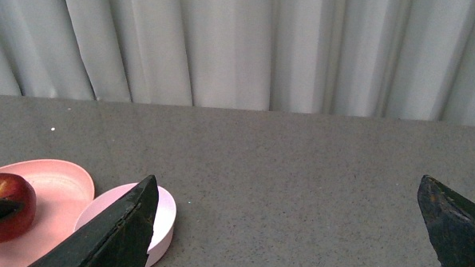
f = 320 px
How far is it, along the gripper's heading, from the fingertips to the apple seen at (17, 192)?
8.8 in more.
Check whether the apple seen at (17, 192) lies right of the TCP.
no
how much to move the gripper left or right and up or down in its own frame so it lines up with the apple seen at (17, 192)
Shift 12.5 in to the left and 8.8 in down.
